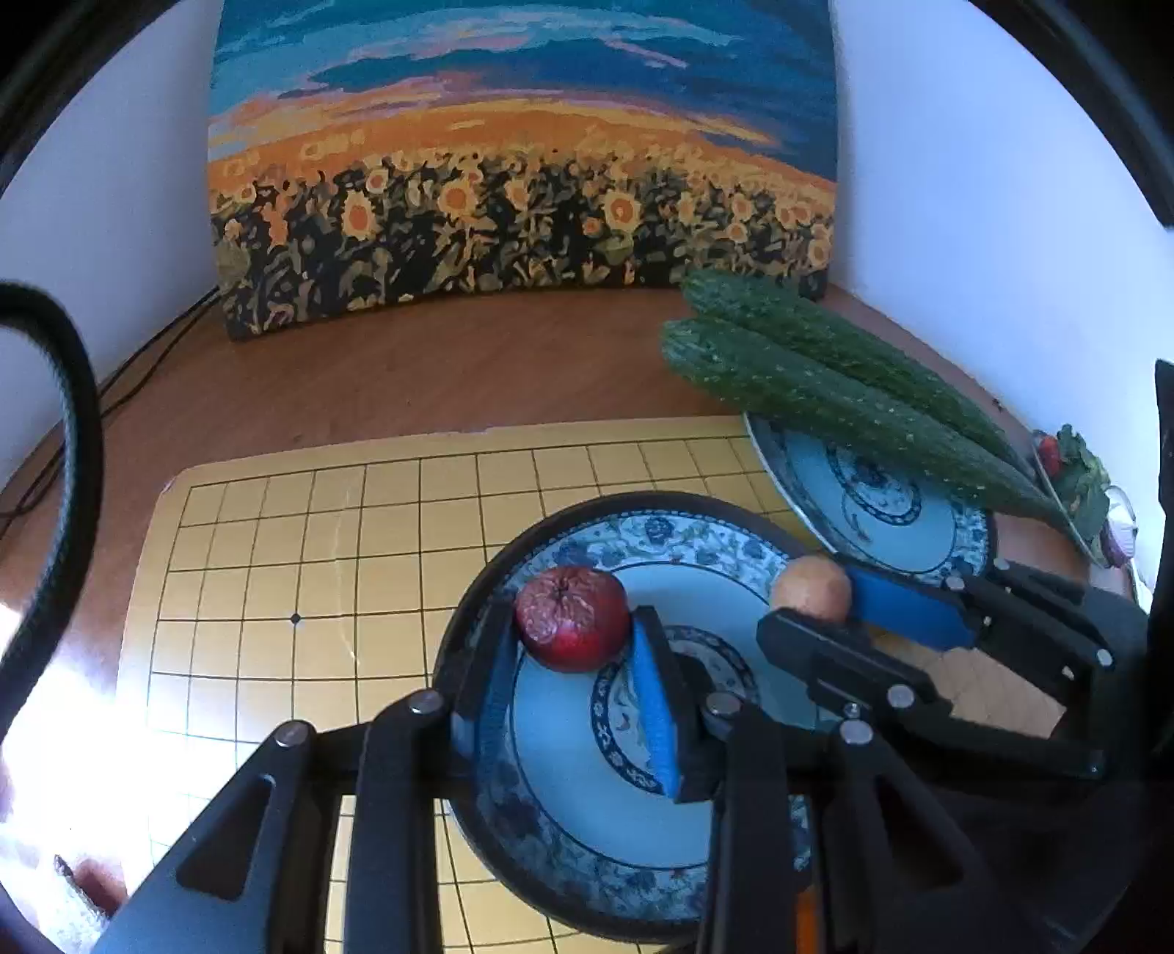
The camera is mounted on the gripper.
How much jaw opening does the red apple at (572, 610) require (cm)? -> 2.9 cm
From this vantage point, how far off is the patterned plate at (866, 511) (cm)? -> 18.2 cm
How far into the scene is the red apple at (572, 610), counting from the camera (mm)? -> 106 mm
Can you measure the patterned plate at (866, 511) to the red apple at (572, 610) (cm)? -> 16.2 cm
